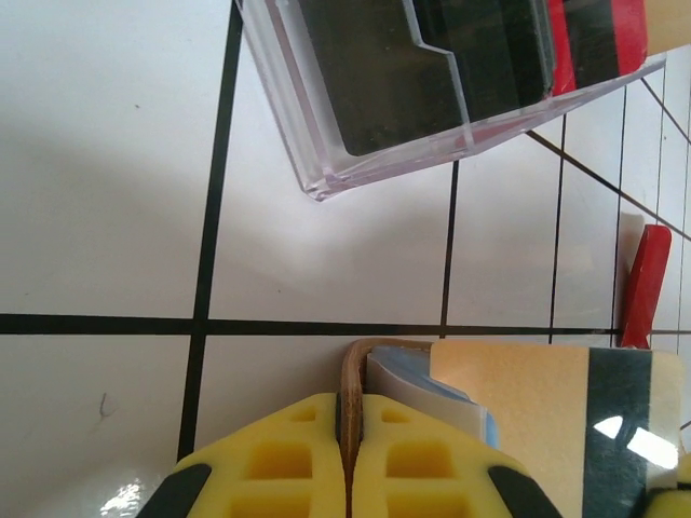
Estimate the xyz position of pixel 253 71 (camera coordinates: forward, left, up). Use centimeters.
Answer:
(11.4, 2.4, 5.1)

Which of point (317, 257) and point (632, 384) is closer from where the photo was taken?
point (632, 384)

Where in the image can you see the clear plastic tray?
(432, 120)

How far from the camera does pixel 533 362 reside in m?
0.10

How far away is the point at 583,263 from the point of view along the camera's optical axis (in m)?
0.26

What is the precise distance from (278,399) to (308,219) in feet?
0.17

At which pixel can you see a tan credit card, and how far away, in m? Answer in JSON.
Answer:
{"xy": [540, 410], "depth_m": 0.094}

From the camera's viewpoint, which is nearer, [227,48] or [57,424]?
[57,424]

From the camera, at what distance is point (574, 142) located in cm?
25.2

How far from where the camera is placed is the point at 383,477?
6.0cm

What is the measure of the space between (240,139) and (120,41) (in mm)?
33

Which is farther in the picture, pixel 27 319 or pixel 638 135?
pixel 638 135

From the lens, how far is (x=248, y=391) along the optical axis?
0.11 meters

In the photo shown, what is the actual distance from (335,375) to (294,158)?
2.65 inches

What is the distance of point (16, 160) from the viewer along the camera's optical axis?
0.266 feet

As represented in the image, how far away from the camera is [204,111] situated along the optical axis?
0.10 meters

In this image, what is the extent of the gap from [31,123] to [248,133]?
0.05 meters

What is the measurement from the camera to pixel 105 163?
0.09 metres

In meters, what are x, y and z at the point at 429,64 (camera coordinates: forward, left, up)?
(0.098, -0.020, 0.045)
